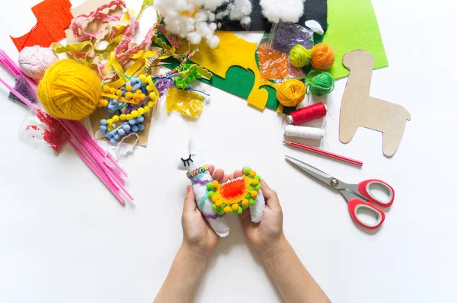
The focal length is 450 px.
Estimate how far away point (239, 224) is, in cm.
79.9
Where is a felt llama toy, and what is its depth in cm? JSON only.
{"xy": [221, 192], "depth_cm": 73.3}
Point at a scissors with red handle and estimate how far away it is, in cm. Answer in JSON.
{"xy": [355, 194], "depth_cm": 80.2}
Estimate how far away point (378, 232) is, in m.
0.807
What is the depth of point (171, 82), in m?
0.820
